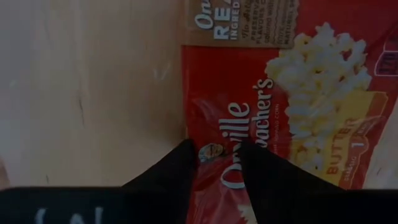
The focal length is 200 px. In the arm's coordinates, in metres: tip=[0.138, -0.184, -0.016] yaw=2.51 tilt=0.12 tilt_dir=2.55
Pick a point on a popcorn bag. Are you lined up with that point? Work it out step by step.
Popcorn bag: pixel (280, 106)
Going straight down, the gripper lands at: (218, 148)
Error right in the image ≈ 0.026 m
Error up in the image ≈ 0.027 m
Image right, in the arm's axes = (cos(yaw), sin(yaw)) = (cos(2.51), sin(2.51)) = (-0.807, 0.590)
Image up, in the arm's axes = (-sin(yaw), cos(yaw)) = (-0.590, -0.807)
Move = error right × image right + error up × image up = 0.026 × (-0.807, 0.590) + 0.027 × (-0.590, -0.807) = (-0.037, -0.006) m
New position = tip + move = (0.138, -0.184) + (-0.037, -0.006) = (0.101, -0.190) m
Distance to move = √((-0.037)² + (-0.006)²) = 0.037 m
Lined up (within 0.02 m)? 0.037 ≥ 0.02, so no
